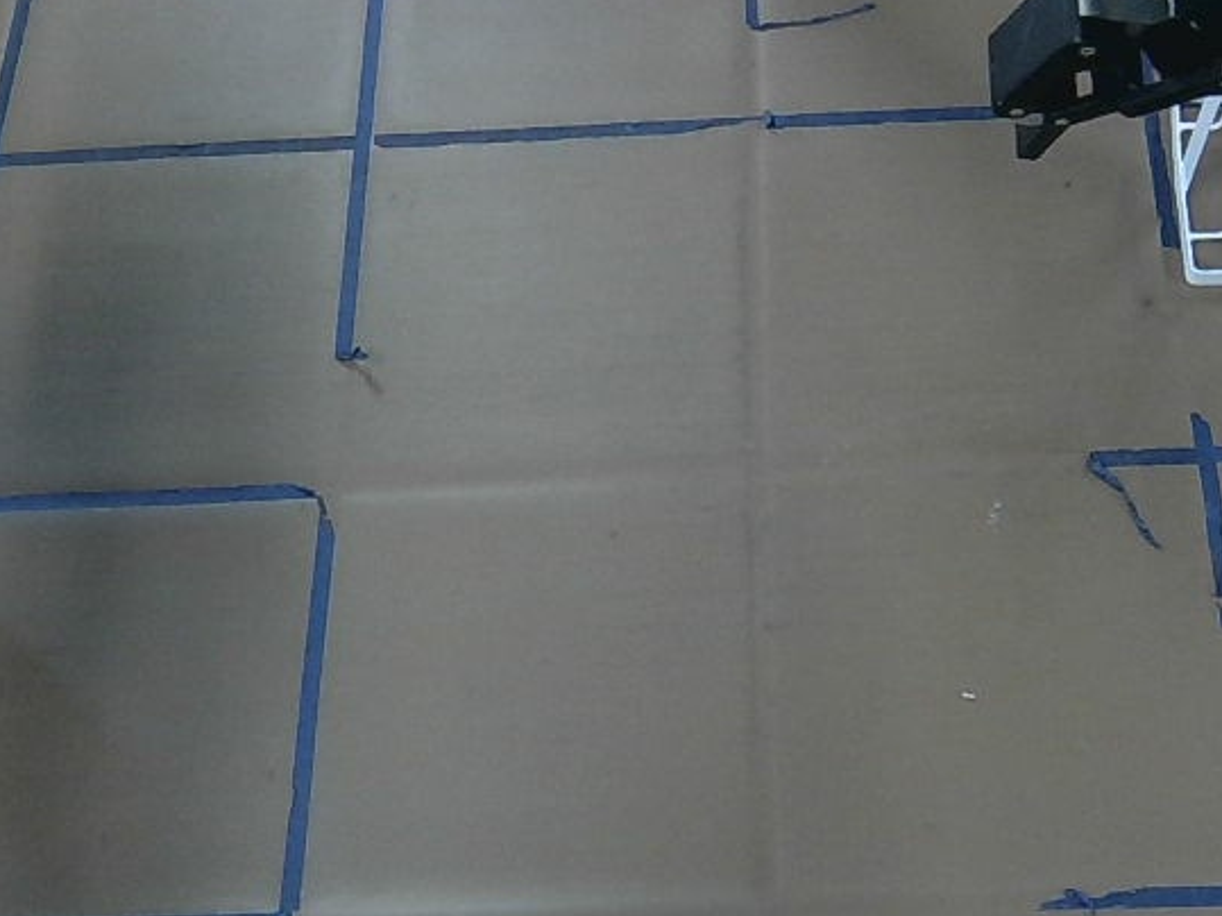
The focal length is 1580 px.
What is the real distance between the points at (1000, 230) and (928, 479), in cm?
17.2
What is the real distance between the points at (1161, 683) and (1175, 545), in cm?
8.0
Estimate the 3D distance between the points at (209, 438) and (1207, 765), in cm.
57.7
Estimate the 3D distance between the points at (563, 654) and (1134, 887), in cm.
31.4
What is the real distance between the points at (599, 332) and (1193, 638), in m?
0.374
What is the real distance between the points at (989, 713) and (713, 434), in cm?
22.0
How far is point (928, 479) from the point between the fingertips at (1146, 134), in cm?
32.0
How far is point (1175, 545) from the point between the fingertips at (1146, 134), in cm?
33.0
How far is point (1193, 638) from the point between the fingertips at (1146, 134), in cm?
33.8
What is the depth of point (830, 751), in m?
0.815
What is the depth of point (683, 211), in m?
0.956
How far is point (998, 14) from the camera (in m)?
1.006
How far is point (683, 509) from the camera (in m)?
0.874
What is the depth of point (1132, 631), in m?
0.837
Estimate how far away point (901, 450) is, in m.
0.883
